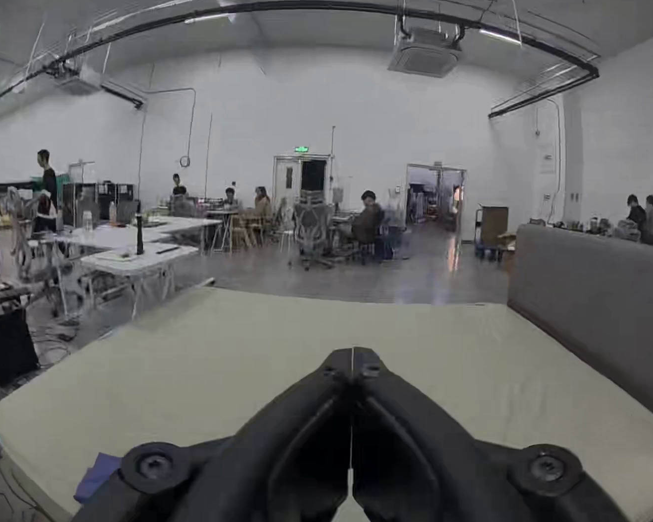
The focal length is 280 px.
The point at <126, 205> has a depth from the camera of 232 cm.
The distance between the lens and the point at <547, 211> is 631 cm.
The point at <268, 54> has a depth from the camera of 643 cm.
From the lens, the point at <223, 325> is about 124 cm away.
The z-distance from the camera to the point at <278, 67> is 653 cm.
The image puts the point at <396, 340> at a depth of 118 cm.
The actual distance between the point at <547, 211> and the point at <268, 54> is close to 918 cm.
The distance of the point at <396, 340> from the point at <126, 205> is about 268 cm.
